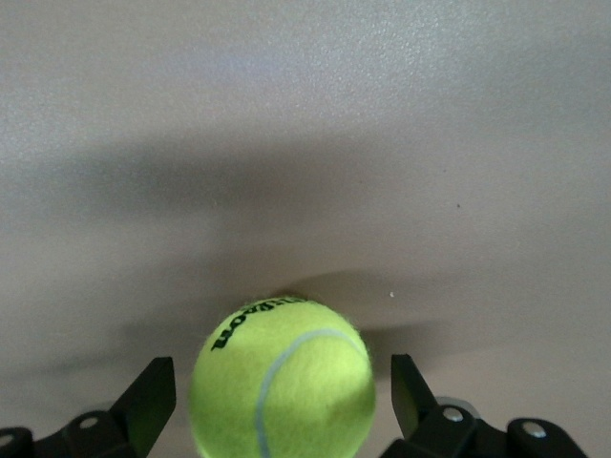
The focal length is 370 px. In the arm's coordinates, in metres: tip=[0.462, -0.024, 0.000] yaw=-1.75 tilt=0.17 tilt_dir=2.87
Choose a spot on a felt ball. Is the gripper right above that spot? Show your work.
Felt ball: at (283, 378)
Going straight down, the gripper lands at: (284, 358)
Offset right in the picture ≈ 0.004 m
Offset up in the picture ≈ 0.024 m (measured in the arm's xy plane; from this camera angle, the point appears below the landing spot)
Picture right, in the arm's axes = (cos(yaw), sin(yaw)) = (cos(-1.75), sin(-1.75)) = (-0.178, -0.984)
Picture up, in the arm's axes = (-sin(yaw), cos(yaw)) = (0.984, -0.178)
Move = offset right × picture right + offset up × picture up = 0.004 × (-0.178, -0.984) + 0.024 × (0.984, -0.178) = (0.023, -0.008) m
Goal = tip + move = (0.462, -0.024) + (0.023, -0.008) = (0.485, -0.032) m
Distance to move = √(0.023² + (-0.008)²) = 0.024 m
Lined up (within 0.02 m)? 0.024 ≥ 0.02, so no
